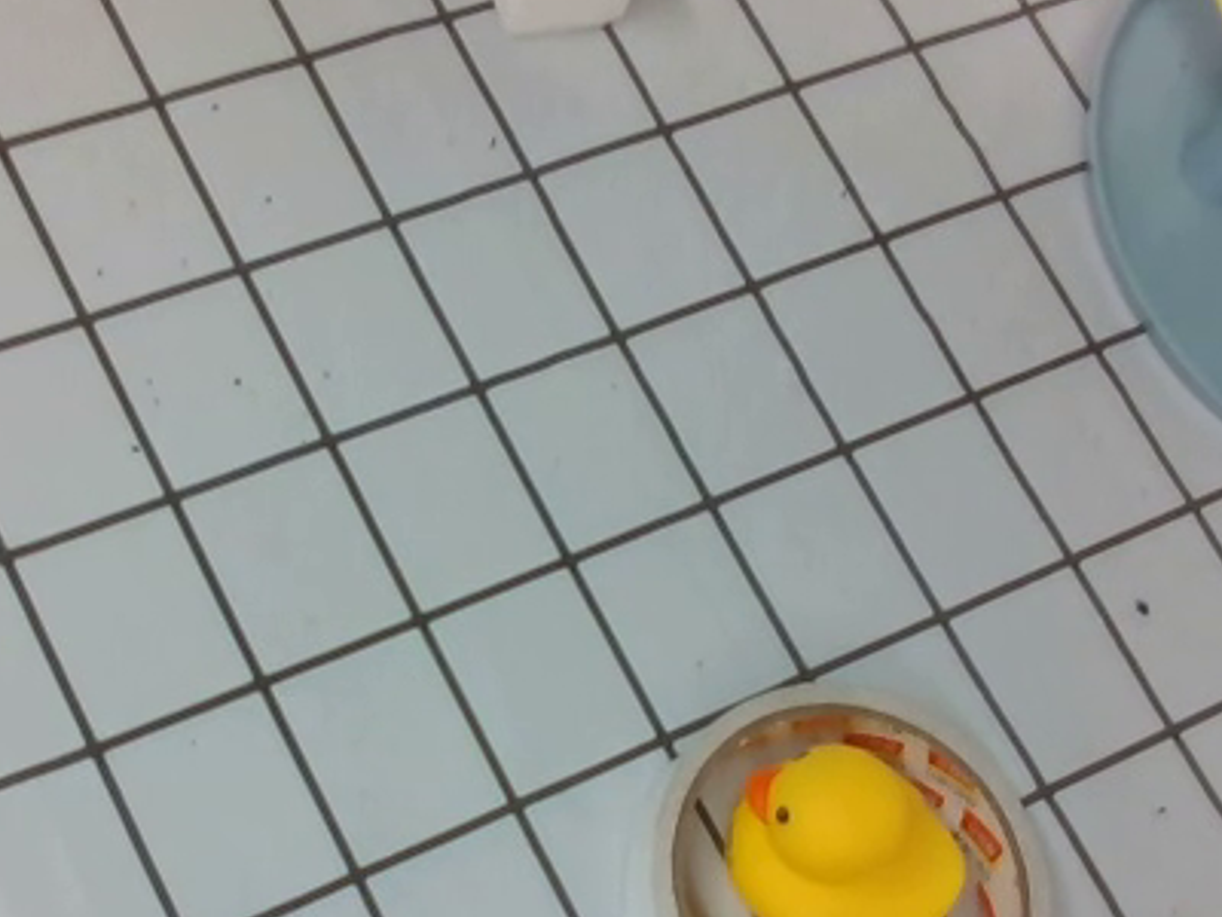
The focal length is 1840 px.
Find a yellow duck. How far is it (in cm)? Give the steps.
Position in the image: (844, 860)
Opposite edges: (755, 916), (920, 795)
Apparent span = sqrt((920 - 755)**2 + (916 - 795)**2) = 205 px
True span ~ 4.4 cm
Depth = focal length * true span / apparent span = 1840 * 4.4 / 205 = 39.5 cm
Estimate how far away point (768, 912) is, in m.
0.406
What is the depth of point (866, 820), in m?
0.384
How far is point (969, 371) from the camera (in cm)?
47.5
